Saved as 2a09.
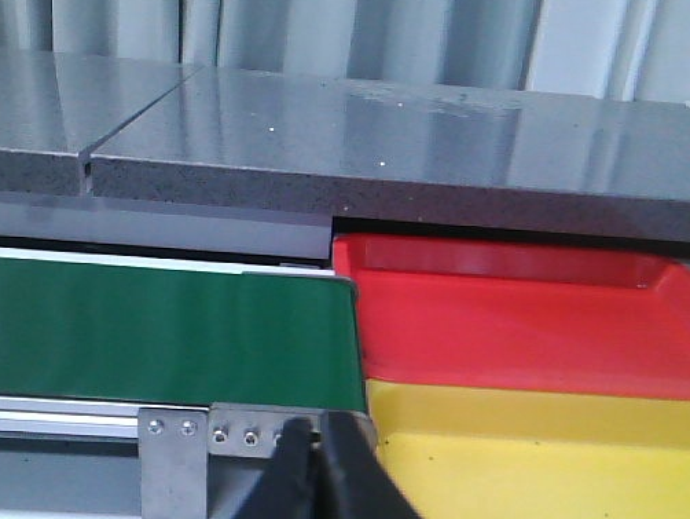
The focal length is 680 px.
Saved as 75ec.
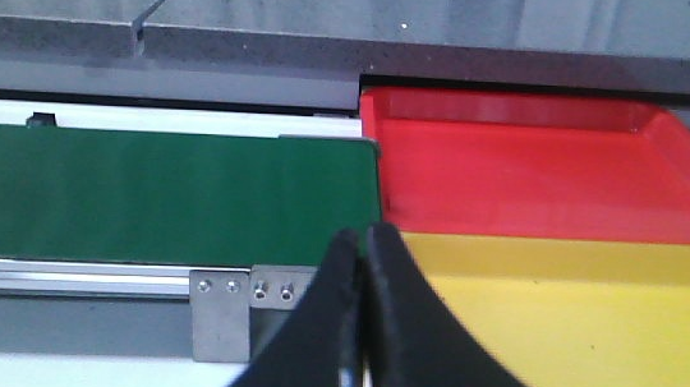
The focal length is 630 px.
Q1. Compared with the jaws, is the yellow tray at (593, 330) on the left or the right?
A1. right

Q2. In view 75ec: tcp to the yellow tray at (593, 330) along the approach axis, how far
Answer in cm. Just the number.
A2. 24.0

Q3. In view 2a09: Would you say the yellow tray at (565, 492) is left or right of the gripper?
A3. right

